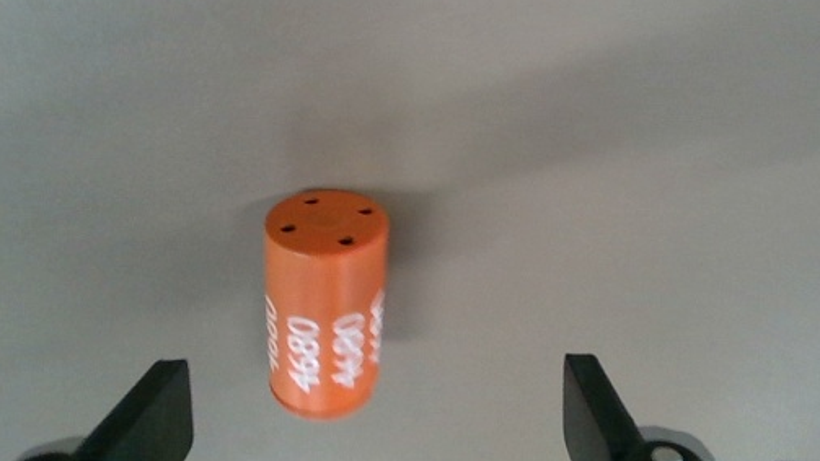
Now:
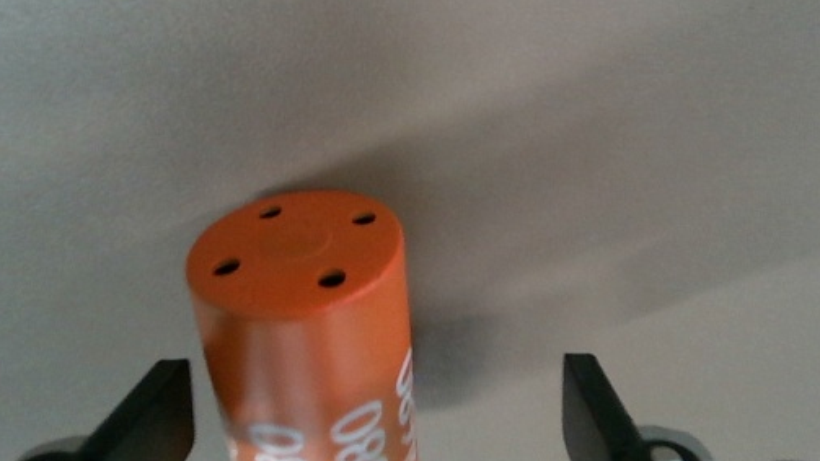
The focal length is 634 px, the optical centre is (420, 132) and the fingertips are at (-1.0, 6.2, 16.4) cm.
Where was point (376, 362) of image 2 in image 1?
[363, 292]
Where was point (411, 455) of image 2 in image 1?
[375, 356]
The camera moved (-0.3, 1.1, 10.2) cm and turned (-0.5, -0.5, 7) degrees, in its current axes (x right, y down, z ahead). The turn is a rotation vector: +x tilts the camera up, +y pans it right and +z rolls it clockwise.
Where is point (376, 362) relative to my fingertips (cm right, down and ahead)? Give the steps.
Same point in image 1: (363, 292)
Lens distortion: small
With the camera's turn undone = (363, 292) rotated by (0.5, 0.5, -7) degrees = (388, 291)
Shift in y = 291 − 362 = -71 px
Pixels from centre = 291 − 132 = 159 px
Depth = (focal length × move down − pixels from centre × move ahead) / shift = (634 × 1.1 − 159 × 10.2) / (-71) = (697.4 − 1621.8) / (-71) = -924.4 / (-71) = 13.0 cm
Right of the camera = (x − centre x) × depth / focal length = (376 − 420) × 13.0 / 634 = -0.9 cm
Down from the camera = (y − centre y) × depth / focal length = (362 − 132) × 13.0 / 634 = 4.7 cm
Offset = (right, down, depth) − fingertips = (-0.9, 4.7, 13.0) − (-1.0, 6.2, 16.4) = (0.1, -1.5, -3.4) cm
If I closed now, would that point be between the fingertips? maybe
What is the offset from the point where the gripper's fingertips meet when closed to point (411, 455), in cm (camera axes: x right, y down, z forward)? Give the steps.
Same point in image 1: (375, 356)
Lens distortion: small
With the camera's turn undone = (375, 356) rotated by (0.5, 0.5, -7) degrees = (408, 353)
Shift in y = 353 − 455 = -102 px
Pixels from centre = 353 − 132 = 221 px
Depth = (focal length × move down − pixels from centre × move ahead) / shift = (634 × 1.1 − 221 × 10.2) / (-102) = (697.4 − 2254.2) / (-102) = -1556.8 / (-102) = 15.3 cm
Right of the camera = (x − centre x) × depth / focal length = (411 − 420) × 15.3 / 634 = -0.2 cm
Down from the camera = (y − centre y) × depth / focal length = (455 − 132) × 15.3 / 634 = 7.8 cm
Offset = (right, down, depth) − fingertips = (-0.2, 7.8, 15.3) − (-1.0, 6.2, 16.4) = (0.8, 1.6, -1.1) cm
If I closed now, would that point be between the fingertips? maybe
